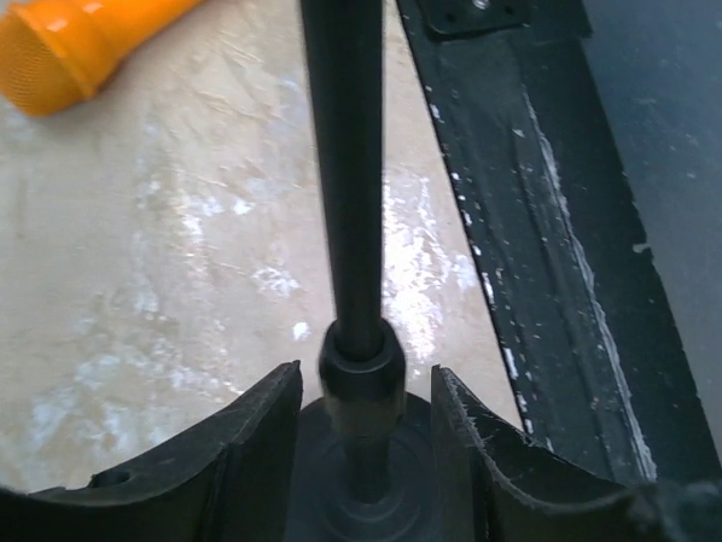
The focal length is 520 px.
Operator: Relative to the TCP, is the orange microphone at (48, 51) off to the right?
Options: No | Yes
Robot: No
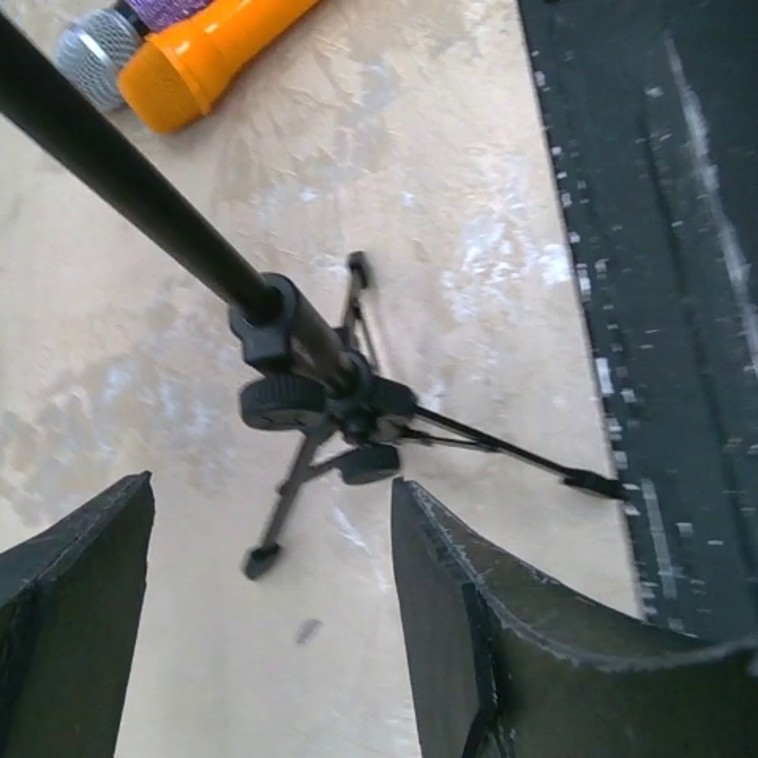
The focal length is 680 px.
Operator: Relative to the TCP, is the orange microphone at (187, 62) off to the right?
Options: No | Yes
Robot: No
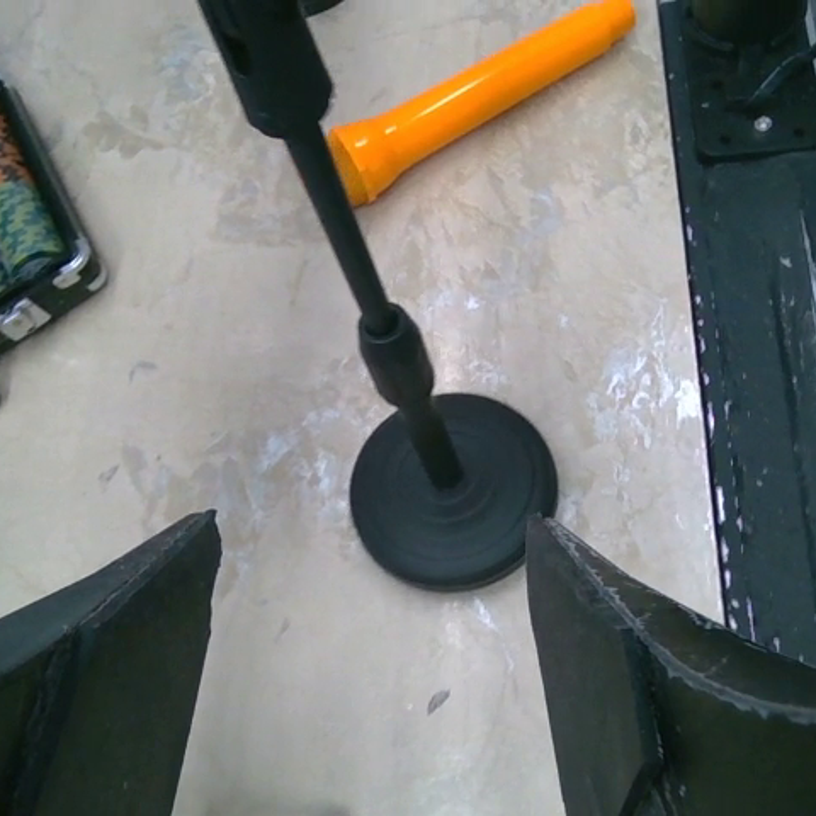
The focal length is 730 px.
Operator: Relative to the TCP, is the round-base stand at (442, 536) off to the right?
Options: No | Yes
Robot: Yes
